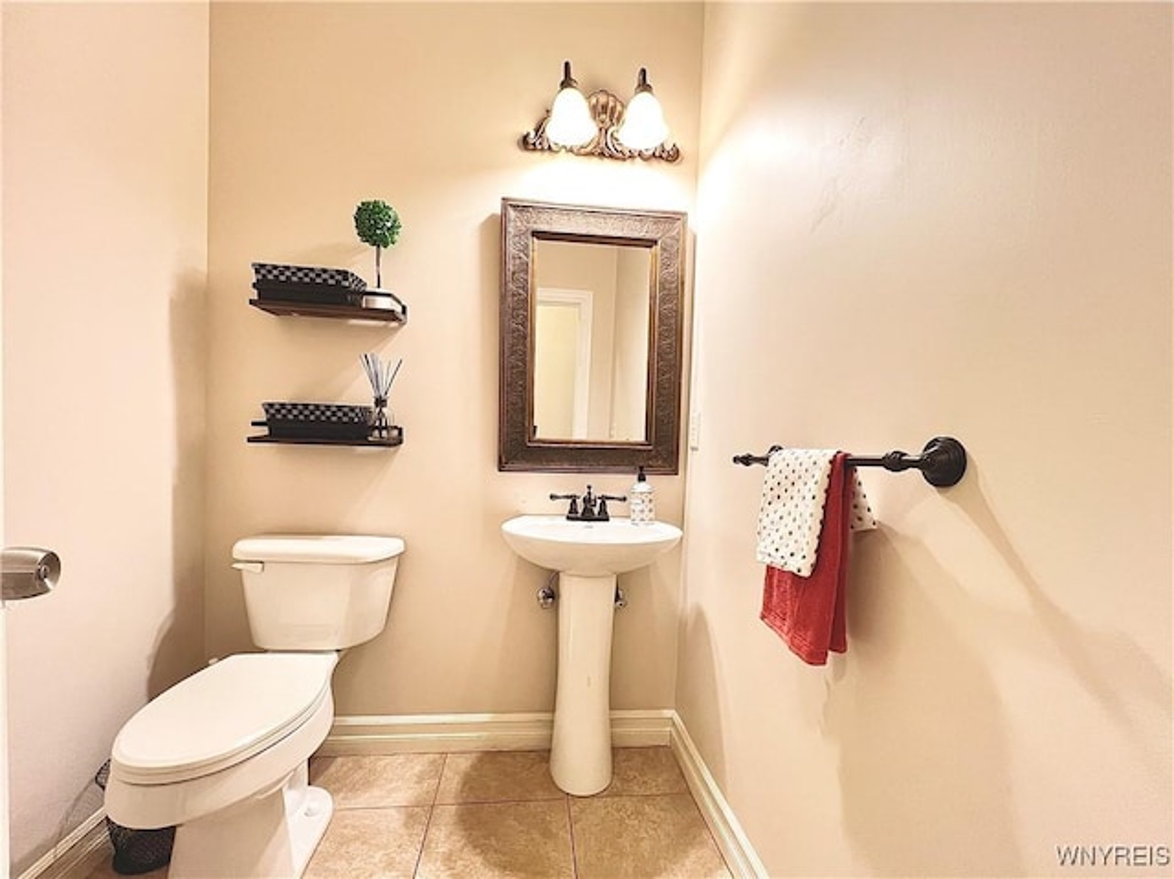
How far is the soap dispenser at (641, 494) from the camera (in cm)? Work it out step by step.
Edge pixels: (639, 466), (642, 523)
True span ≈ 18.4 cm
Span in pixels = √((642 - 639)² + (523 - 466)²) = 57 px
Focal length ≈ 500 px
Distance = focal length · true span / span in pixels = 500 · 18.4 / 57 = 161.4 cm
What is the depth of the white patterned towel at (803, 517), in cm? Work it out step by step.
Edge pixels: (808, 448), (808, 576)
True span ≈ 21.7 cm
Span in pixels = 576 - 448 = 128 px
Distance = focal length · true span / span in pixels = 500 · 21.7 / 128 = 84.8 cm
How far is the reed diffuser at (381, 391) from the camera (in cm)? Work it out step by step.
Edge pixels: (379, 355), (378, 440)
True span ≈ 26.4 cm
Span in pixels = √((379 - 378)² + (440 - 355)²) = 85 px
Distance = focal length · true span / span in pixels = 500 · 26.4 / 85 = 155.3 cm
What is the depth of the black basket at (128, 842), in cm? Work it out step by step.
Edge pixels: (108, 759), (131, 876)
True span ≈ 28.9 cm
Span in pixels = √((131 - 108)² + (876 - 759)²) = 119 px
Distance = focal length · true span / span in pixels = 500 · 28.9 / 119 = 121.4 cm
